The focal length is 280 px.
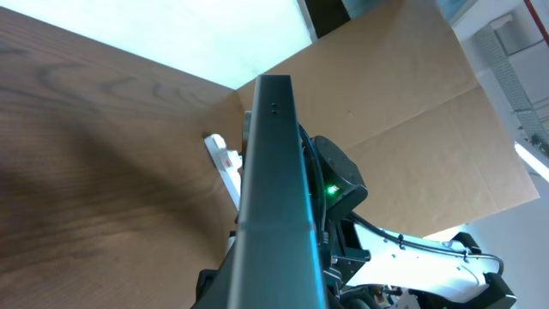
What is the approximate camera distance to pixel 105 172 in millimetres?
404

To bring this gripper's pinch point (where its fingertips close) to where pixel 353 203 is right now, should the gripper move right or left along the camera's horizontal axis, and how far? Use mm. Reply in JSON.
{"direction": "right", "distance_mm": 71}

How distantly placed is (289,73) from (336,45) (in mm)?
199

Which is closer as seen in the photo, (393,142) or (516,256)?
(393,142)

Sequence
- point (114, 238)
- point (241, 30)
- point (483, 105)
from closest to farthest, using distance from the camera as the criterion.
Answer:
point (114, 238) < point (241, 30) < point (483, 105)

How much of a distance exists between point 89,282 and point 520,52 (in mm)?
3813

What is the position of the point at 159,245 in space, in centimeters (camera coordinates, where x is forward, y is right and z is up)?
(43.4, -18.4, -14.2)

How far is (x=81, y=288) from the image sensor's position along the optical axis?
30.7 centimetres

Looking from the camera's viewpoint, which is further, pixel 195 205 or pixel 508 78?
pixel 508 78

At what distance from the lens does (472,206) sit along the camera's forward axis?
89.6cm

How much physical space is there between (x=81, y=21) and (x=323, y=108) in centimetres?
76.1

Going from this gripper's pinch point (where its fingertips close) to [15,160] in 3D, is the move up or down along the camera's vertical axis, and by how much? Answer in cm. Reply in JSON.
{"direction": "up", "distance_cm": 2.8}

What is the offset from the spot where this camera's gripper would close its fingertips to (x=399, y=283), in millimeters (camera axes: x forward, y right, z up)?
(213, 138, -110)

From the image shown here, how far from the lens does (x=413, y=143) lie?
0.943 metres

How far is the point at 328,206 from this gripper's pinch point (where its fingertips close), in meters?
0.153

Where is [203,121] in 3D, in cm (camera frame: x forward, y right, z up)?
(76.7, -20.1, 9.2)

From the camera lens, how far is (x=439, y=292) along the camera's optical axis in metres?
0.322

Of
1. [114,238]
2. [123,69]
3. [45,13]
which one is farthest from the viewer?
[123,69]

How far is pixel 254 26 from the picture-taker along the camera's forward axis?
74.4 centimetres

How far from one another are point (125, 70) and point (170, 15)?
14.1cm

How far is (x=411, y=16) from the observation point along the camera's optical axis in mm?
909

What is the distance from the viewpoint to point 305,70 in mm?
1045

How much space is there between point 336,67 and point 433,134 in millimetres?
402

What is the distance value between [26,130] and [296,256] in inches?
16.09

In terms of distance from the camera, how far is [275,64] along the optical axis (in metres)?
1.077

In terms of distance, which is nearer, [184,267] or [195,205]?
[184,267]

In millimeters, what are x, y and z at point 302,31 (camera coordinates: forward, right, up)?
(909, 84, 404)
